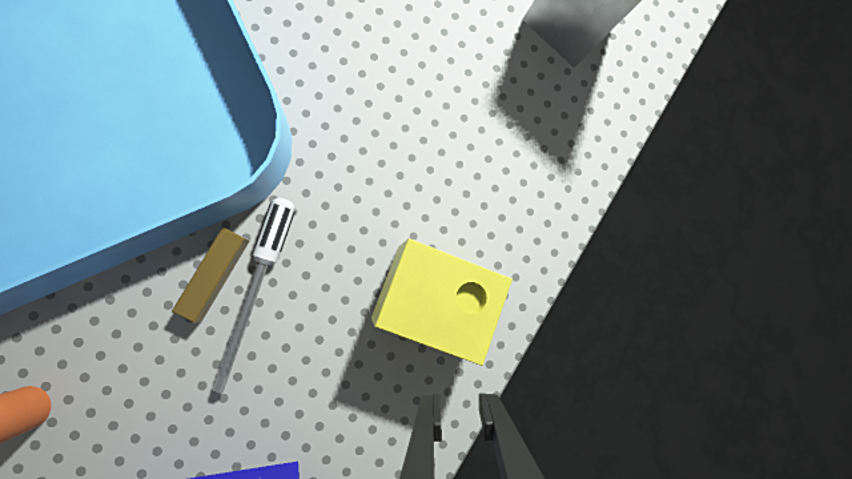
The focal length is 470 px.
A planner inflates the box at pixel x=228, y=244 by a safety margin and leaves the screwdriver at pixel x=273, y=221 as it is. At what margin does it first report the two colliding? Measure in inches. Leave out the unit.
0.2
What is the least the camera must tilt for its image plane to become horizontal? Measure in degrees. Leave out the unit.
10
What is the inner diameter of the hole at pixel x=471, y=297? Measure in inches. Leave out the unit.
0.7
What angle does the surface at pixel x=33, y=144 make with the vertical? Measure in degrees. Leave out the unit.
90
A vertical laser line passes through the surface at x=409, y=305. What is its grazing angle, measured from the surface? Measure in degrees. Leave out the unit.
90
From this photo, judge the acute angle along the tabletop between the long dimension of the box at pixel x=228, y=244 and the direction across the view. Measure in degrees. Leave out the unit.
62
